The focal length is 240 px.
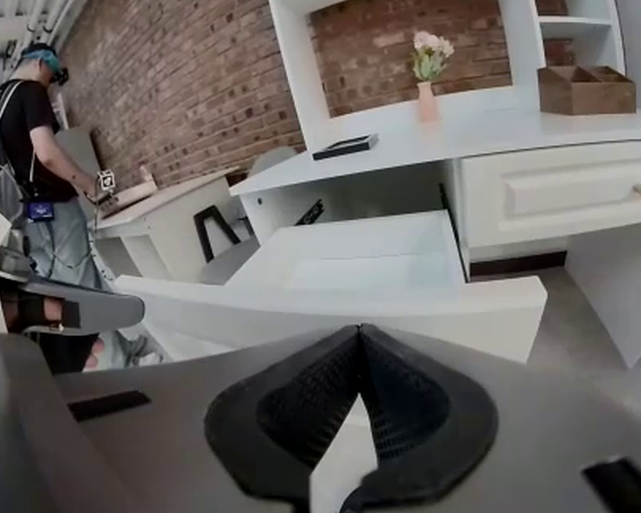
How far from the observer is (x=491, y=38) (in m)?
0.494

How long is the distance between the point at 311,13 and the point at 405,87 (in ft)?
1.647

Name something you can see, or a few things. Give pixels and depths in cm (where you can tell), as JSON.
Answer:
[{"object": "brick wall", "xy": [166, 43], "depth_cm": 92.8}, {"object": "person", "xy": [38, 162]}, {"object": "open drawer", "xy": [360, 255], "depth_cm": 45.4}, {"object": "white desk", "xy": [595, 135]}, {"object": "wooden box", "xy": [586, 91]}]

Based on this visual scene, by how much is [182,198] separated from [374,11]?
1.052 m

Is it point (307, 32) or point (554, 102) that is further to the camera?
point (307, 32)

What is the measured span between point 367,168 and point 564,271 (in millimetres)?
1222

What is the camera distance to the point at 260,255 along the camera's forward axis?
17.76 inches

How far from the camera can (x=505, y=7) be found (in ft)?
1.129

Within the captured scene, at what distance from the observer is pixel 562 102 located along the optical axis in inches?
11.25

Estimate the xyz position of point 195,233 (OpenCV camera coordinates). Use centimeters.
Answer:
(-52.9, -8.2, 97.8)

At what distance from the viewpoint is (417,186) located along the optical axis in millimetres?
627

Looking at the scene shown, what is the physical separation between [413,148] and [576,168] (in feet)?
0.822

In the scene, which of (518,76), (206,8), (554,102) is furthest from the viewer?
(206,8)

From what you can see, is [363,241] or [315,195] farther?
[315,195]

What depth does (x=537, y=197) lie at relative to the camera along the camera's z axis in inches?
9.79

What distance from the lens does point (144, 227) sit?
0.806m

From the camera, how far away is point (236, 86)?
949mm

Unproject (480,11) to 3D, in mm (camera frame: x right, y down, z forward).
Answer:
(544, -848, 449)
